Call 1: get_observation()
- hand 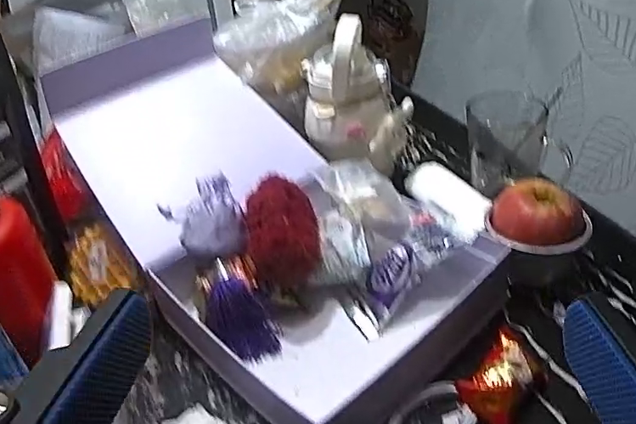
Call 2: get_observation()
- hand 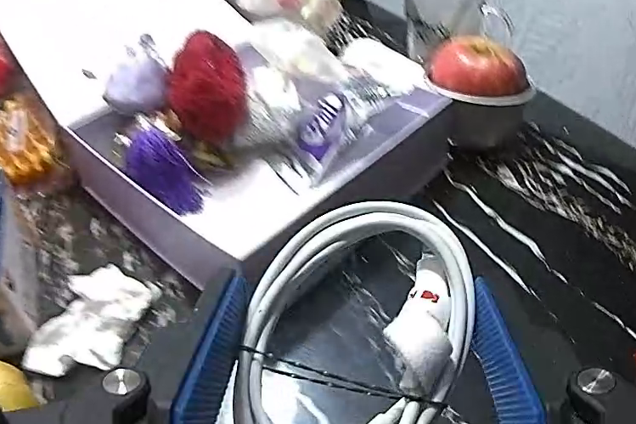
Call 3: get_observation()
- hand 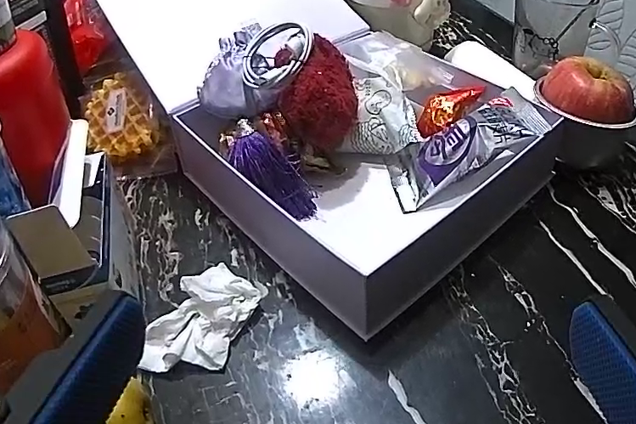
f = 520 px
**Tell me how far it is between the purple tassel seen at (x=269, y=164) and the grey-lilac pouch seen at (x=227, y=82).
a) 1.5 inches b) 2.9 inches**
b) 2.9 inches

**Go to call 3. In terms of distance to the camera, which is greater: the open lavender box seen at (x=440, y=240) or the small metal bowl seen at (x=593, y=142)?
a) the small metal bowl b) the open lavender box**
a) the small metal bowl

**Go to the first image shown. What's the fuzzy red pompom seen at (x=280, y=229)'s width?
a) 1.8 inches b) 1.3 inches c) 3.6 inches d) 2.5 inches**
d) 2.5 inches

